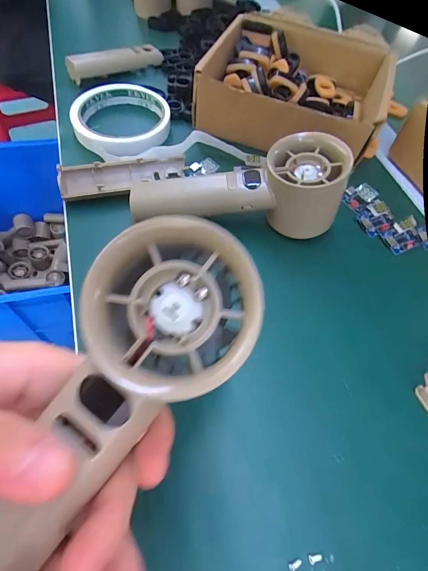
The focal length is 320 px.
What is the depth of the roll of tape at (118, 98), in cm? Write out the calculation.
Opposite edges: (70, 122), (170, 122)
True size ≈ 9.5 cm
Apparent size = 170 − 70 = 100 px
Depth = focal length × true size / apparent size = 320 × 9.5 / 100 = 30.4 cm
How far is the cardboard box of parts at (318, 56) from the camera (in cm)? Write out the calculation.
Opposite edges: (197, 63), (387, 115)
True size ≈ 19.8 cm
Apparent size = √((387 − 197)² + (115 − 63)²) = 197 px
Depth = focal length × true size / apparent size = 320 × 19.8 / 197 = 32.2 cm
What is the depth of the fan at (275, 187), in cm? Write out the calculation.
Opposite edges: (132, 185), (347, 185)
True size ≈ 16.0 cm
Apparent size = 347 − 132 = 215 px
Depth = focal length × true size / apparent size = 320 × 16.0 / 215 = 23.8 cm
